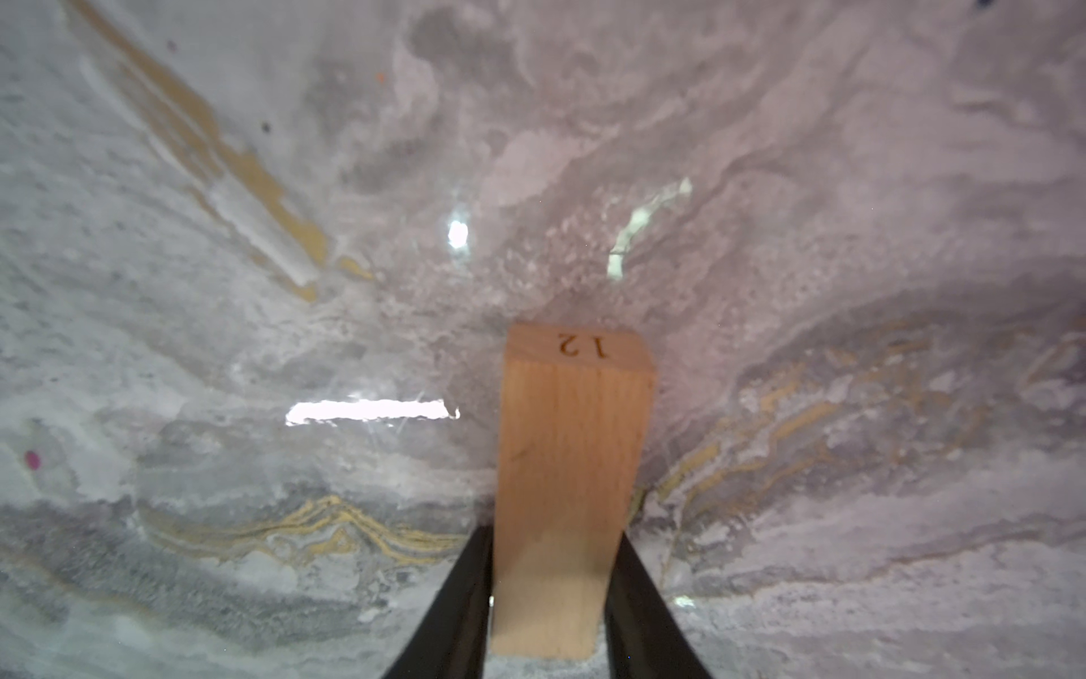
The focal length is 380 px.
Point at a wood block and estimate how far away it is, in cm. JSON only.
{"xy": [578, 380], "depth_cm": 6.1}
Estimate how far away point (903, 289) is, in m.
0.069
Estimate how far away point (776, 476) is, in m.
0.087
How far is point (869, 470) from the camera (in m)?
0.086
